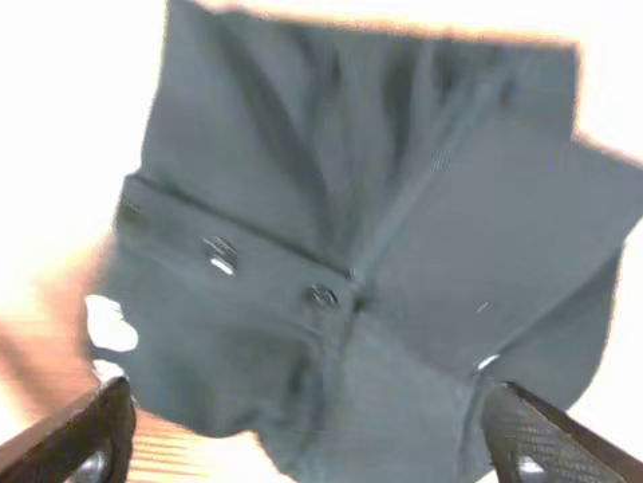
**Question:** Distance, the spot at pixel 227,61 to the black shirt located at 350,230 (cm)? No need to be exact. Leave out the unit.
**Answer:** 10

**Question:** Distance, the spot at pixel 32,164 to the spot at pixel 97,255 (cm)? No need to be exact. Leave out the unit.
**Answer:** 6

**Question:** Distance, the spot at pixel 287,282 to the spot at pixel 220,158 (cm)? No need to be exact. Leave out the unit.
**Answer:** 7

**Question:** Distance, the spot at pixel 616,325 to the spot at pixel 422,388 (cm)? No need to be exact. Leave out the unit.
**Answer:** 9

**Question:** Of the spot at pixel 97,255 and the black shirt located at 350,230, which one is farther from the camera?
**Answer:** spot at pixel 97,255

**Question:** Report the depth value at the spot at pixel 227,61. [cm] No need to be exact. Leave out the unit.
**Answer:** 20

